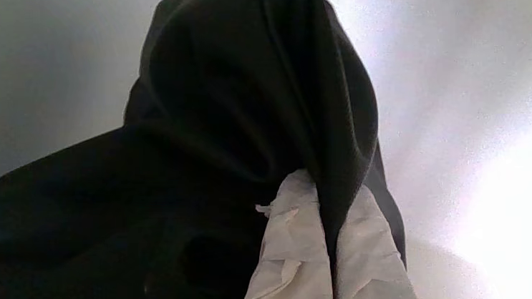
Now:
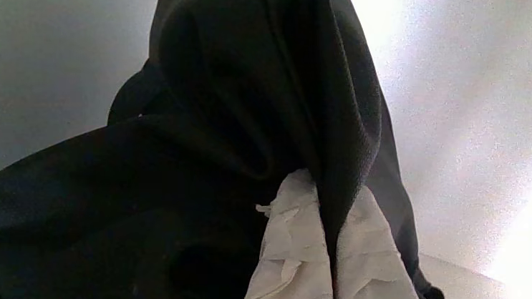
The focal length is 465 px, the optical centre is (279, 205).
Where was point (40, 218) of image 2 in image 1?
moved
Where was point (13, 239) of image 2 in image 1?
moved
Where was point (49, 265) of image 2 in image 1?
moved
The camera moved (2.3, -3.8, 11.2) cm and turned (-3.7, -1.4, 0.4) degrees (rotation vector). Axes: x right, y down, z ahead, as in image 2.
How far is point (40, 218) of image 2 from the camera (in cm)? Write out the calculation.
Match in image 1: it moved, so can't triangulate
Depth ≈ 12.2 cm
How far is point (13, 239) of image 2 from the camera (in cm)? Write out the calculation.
Match in image 1: it moved, so can't triangulate
Depth ≈ 12.2 cm
